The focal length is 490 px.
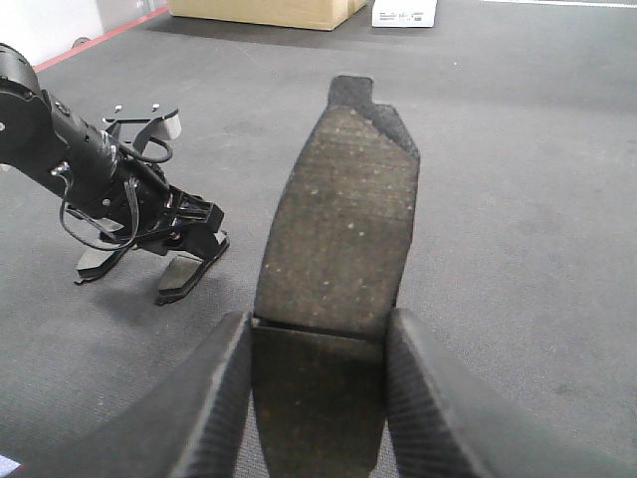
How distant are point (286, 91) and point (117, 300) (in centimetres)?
51.5

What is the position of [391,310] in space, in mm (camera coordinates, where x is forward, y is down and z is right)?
(119, 21, 18)

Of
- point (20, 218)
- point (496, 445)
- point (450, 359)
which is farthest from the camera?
point (20, 218)

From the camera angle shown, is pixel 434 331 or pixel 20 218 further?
pixel 20 218

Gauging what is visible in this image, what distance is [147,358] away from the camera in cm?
43.3

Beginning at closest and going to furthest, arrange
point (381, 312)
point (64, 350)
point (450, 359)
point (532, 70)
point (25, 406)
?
point (450, 359) → point (381, 312) → point (25, 406) → point (64, 350) → point (532, 70)

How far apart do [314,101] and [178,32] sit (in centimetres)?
53.7

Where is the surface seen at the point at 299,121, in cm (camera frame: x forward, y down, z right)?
(77.7, -16.0, -2.9)

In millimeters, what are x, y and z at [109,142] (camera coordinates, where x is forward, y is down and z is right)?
(372, -60, -156)

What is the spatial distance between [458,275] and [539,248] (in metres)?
0.099

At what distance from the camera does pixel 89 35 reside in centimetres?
118.8

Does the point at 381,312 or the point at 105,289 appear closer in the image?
the point at 381,312

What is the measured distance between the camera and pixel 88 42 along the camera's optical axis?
3.834 feet

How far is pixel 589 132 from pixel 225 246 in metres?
0.542

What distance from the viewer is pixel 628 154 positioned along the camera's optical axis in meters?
0.655

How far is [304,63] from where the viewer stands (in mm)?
984

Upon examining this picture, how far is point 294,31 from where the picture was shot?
1150 millimetres

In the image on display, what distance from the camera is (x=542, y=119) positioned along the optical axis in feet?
2.446

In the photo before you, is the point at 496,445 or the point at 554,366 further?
the point at 554,366

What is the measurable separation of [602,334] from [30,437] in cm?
47.8

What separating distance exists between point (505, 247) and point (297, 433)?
448 mm

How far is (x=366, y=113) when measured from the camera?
0.411 feet

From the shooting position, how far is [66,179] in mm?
348
